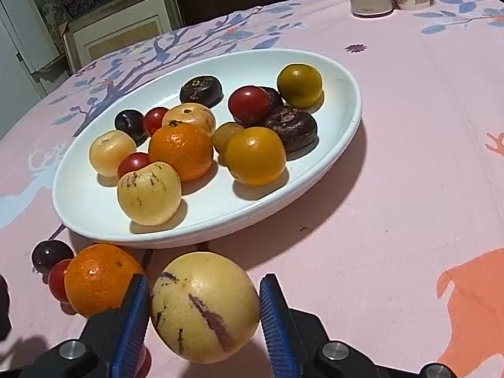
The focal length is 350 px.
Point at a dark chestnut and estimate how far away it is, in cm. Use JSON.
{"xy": [297, 128], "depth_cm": 22.9}
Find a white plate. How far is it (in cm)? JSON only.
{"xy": [195, 227], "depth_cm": 17.6}
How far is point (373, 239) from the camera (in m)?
0.175
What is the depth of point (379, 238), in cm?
17.4
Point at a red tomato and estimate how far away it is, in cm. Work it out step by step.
Pixel: (249, 104)
Edges: (235, 118), (264, 90)
Span in the image = sqrt((264 - 235)^2 + (118 - 90)^2) = 40 px
Real span: about 3.0 cm
Depth = focal length * real span / span in the image = 350 * 3.0 / 40 = 26.2 cm
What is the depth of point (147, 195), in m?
0.211
